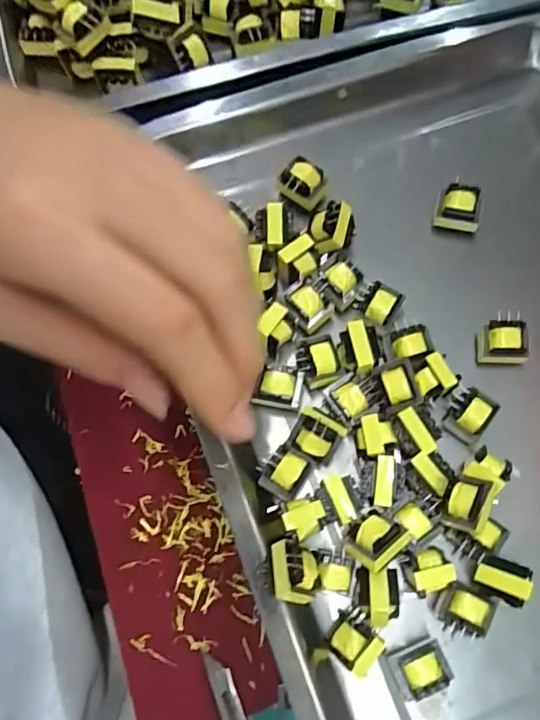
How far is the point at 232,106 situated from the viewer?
0.318 metres

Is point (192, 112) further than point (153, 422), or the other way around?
point (192, 112)

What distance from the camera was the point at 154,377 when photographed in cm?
16.9

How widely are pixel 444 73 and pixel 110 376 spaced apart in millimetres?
280

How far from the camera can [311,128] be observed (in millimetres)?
323

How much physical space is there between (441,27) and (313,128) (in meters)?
0.094

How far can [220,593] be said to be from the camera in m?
0.237

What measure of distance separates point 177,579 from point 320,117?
272mm

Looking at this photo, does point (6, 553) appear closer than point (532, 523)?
No

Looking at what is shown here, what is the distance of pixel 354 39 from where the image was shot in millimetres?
319

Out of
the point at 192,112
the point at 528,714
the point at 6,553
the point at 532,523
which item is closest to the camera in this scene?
the point at 528,714

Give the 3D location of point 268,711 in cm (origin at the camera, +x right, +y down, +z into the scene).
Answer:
(-0.1, 16.7, 21.7)

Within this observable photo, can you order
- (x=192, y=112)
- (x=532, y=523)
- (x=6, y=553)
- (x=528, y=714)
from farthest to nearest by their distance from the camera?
(x=192, y=112) > (x=6, y=553) > (x=532, y=523) > (x=528, y=714)

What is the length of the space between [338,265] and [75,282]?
0.521 feet

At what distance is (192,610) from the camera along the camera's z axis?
0.234 metres

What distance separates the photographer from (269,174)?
0.326 m

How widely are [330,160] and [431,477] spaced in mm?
199

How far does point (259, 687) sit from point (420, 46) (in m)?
0.363

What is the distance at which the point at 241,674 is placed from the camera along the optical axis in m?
0.222

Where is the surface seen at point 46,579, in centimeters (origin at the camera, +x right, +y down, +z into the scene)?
(-13.2, 13.3, 29.8)

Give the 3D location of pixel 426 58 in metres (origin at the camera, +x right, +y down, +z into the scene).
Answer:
(0.094, -0.173, 0.320)

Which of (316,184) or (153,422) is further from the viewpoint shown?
(316,184)

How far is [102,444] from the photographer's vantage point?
264mm
